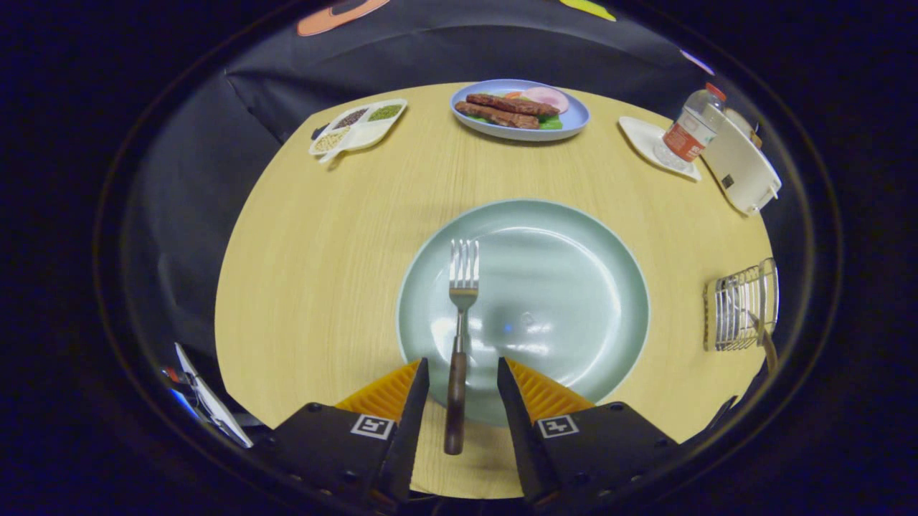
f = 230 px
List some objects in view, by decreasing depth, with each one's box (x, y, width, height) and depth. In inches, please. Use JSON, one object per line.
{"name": "white divided tray", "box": [309, 99, 98, 64], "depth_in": 10.9}
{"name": "blue oval plate", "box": [450, 79, 140, 62], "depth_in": 9.9}
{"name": "brown sausage", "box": [455, 102, 84, 27], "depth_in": 9.3}
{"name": "brown sausage", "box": [466, 94, 93, 23], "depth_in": 9.2}
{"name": "fork with wooden handle", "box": [444, 239, 35, 216], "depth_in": 7.8}
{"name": "light green plate", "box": [396, 199, 254, 227], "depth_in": 7.2}

